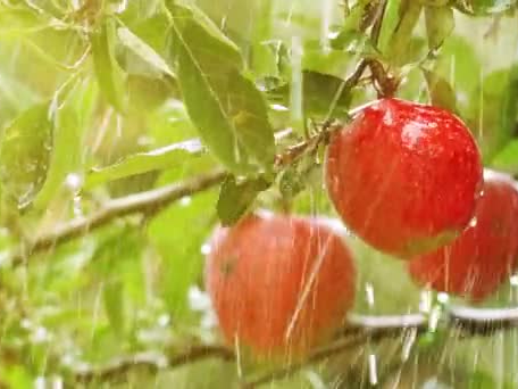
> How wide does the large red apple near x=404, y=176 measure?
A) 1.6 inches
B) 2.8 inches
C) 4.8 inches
B
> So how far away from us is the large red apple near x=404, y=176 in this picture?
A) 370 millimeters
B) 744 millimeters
B
